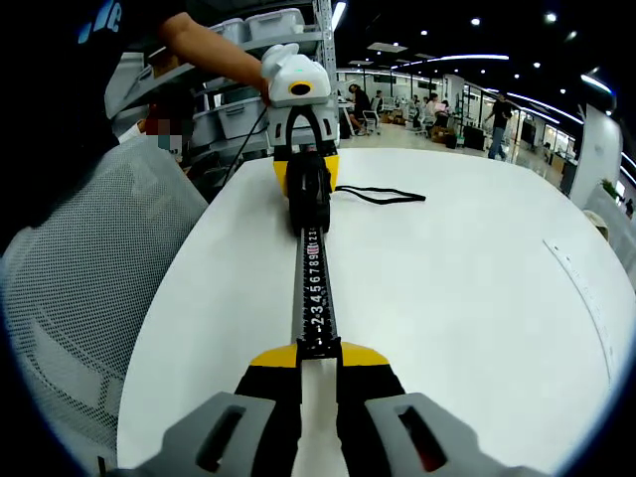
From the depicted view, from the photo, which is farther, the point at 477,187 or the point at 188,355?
the point at 477,187

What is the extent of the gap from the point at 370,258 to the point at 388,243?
0.108ft

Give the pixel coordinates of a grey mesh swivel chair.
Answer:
(90,269)

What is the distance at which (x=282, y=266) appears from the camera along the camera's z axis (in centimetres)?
21.2

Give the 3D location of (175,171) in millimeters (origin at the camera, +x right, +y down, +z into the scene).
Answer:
(-260, -132, 290)

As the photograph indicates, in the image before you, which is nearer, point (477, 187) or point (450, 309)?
point (450, 309)

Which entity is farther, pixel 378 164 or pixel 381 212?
pixel 378 164

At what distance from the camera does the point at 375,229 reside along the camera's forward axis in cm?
24.9

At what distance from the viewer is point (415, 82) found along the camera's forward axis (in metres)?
4.282

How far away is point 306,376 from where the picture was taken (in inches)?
4.99

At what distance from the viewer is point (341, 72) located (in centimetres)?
443.3

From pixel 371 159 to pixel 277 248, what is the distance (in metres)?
0.347

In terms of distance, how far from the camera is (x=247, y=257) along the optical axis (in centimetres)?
22.6

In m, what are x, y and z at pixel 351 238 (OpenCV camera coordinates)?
(0.034, -0.008, 0.238)

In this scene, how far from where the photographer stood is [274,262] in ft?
0.713

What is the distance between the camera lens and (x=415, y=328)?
5.77 inches

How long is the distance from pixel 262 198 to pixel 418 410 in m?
0.346

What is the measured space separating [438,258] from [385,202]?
0.123 metres
